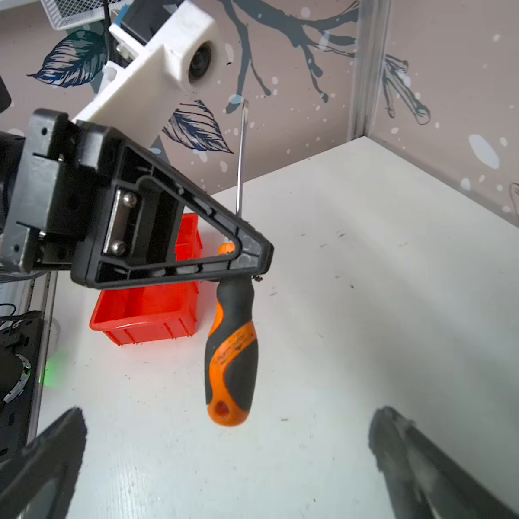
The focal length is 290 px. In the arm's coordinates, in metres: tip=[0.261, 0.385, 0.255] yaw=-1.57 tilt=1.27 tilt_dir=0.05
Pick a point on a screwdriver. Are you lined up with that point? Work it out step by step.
Screwdriver: at (233, 339)
Going straight down, the gripper lands at: (266, 517)
Gap right in the picture: about 0.000 m
Gap up in the picture: about 0.037 m
Picture right, in the arm's axes = (cos(yaw), sin(yaw)) = (cos(-1.57), sin(-1.57)) = (0.001, -1.000)
Picture up, in the arm's axes = (-sin(yaw), cos(yaw)) = (1.000, 0.001)
Move = gap right * picture right + gap up * picture up = 0.000 * (0.001, -1.000) + 0.037 * (1.000, 0.001) = (0.037, 0.000) m
Target = tip + move = (0.261, 0.385) + (0.037, 0.000) = (0.298, 0.385) m
Distance to move = sqrt(0.037^2 + 0.000^2) = 0.037 m
Lined up (within 0.02 m)? 0.037 >= 0.02, so no
